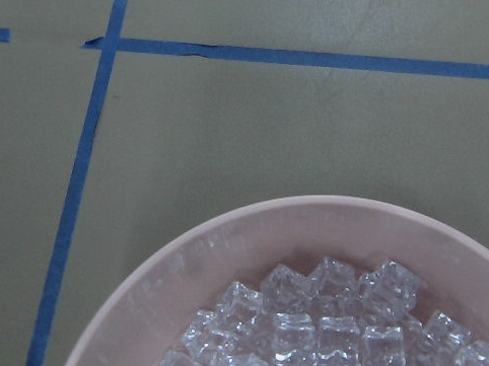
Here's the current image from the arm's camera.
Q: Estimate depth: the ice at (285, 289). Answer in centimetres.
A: 23.4 centimetres.
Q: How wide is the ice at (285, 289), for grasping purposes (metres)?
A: 0.025 metres.
